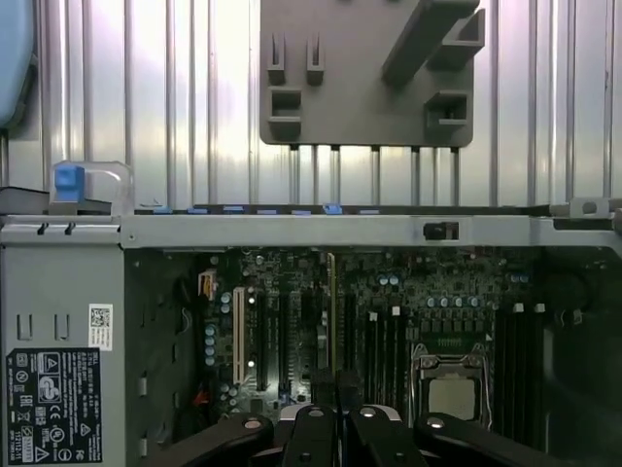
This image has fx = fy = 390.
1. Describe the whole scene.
An open computer case lies on a ridged, silvery metal surface, with its circuit board and slots showing inside. A grey plastic fixture with raised posts sits above it, and part of a light blue object shows in the top left corner. Black gripper fingers reach in from the bottom edge.
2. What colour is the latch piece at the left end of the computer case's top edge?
The latch piece is blue.
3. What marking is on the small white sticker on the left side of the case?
It has a square black-and-white code printed on it, like a QR code.
4. I'm wondering how far the CPU socket located at (x=452, y=394) is from the case wall located at (x=321, y=229). Answer in inches. Format: JSON
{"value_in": 9.8}
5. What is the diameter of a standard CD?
About 12 centimetres
6. What depth would a depth sensor at the camera report for the case wall located at (x=321, y=229)? Answer in inches. Format: JSON
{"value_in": 8.1}
7. What's the camera depth reading for the point at (x=127, y=236)? Answer in inches. Format: JSON
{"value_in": 8.0}
